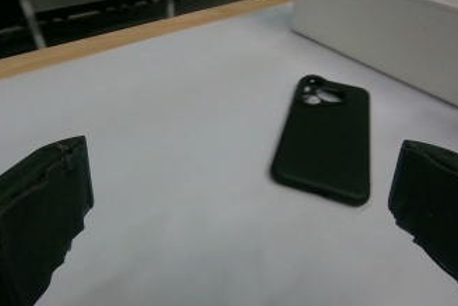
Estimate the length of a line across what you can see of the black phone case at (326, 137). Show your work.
Actual span ≈ 7.5 cm
Endpoints: (285, 125), (369, 150)
Span in pixels = √((369 − 285)² + (150 − 125)²) = 88 px
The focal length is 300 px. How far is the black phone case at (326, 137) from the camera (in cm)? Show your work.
Depth = focal length × actual span / span in pixels = 300 × 7.5 / 88 = 25.6 cm
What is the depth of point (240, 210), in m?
0.23
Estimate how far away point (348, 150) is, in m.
0.26
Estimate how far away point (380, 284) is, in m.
0.19
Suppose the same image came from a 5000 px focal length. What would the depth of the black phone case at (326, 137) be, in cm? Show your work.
Depth = focal length × actual span / span in pixels = 5000 × 7.5 / 88 = 426.1 cm
